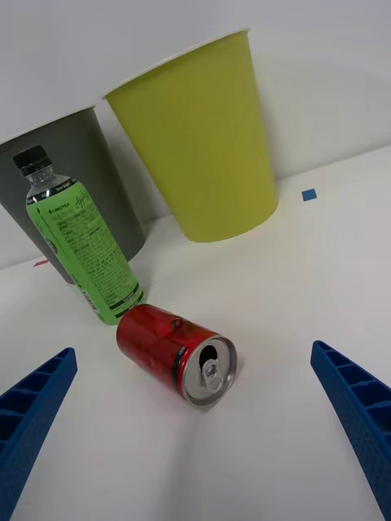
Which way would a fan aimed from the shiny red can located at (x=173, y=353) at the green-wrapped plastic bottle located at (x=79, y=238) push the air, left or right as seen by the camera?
left
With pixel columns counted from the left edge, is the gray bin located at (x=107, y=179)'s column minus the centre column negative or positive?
negative
